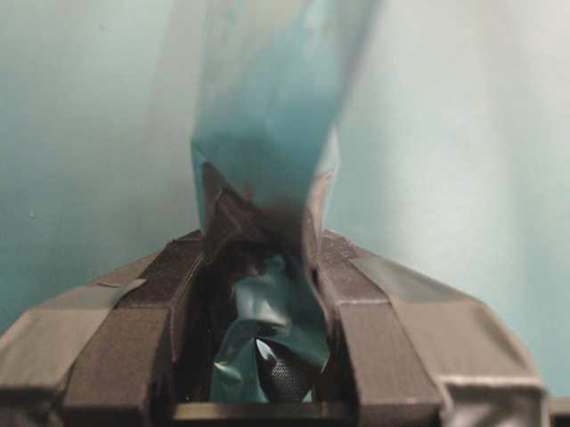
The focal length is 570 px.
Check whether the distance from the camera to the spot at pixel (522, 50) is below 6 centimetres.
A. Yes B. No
B. No
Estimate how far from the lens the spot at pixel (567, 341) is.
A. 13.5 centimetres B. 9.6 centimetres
A. 13.5 centimetres
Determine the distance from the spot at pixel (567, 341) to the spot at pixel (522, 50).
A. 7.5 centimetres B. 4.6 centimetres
A. 7.5 centimetres
